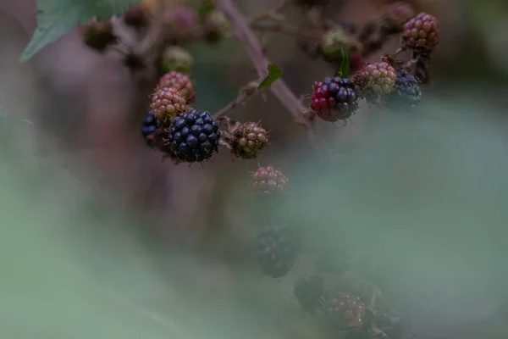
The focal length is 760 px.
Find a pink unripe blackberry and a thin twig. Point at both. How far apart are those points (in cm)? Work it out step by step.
Pink unripe blackberry: pixel (421, 34), depth ~ 26.5 cm
Thin twig: pixel (289, 29), depth ~ 31.4 cm
Offset across the image ~ 4.5 cm
Depth offset = 31.4 - 26.5 = 4.9 cm
Straight-line distance = sqrt(offset across the image**2 + depth offset**2) = sqrt(4.5**2 + 4.9**2) = 6.7 cm
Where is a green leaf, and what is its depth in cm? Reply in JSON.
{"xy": [343, 63], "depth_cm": 24.3}
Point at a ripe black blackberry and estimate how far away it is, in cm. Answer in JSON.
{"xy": [277, 249], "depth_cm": 24.5}
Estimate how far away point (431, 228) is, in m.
0.22
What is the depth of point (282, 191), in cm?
24.9
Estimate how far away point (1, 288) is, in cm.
21.1
